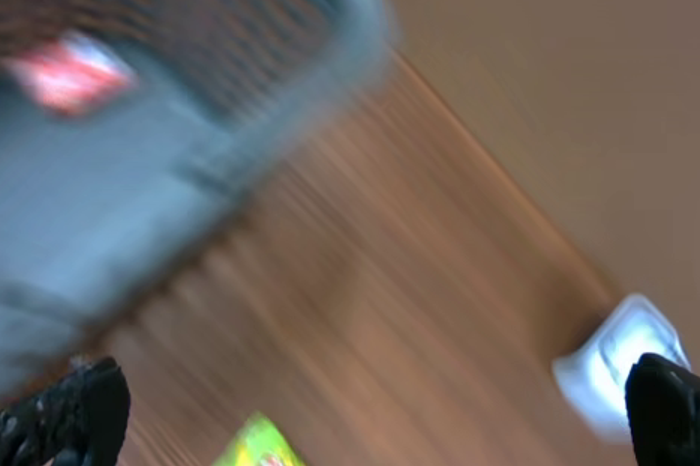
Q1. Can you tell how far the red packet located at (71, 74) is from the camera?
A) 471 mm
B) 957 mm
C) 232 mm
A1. A

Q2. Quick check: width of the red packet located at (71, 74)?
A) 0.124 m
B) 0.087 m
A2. B

